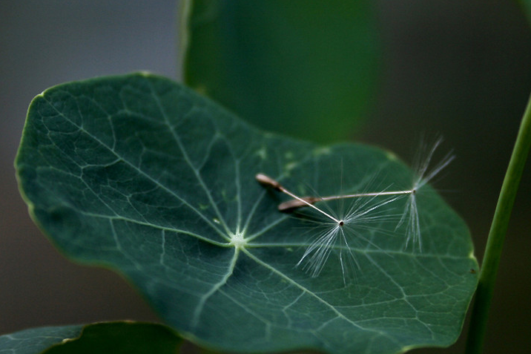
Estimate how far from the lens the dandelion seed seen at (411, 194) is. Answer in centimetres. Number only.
7.5

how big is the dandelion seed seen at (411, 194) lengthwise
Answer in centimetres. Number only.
1.9

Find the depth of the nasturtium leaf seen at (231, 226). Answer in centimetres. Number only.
7.3

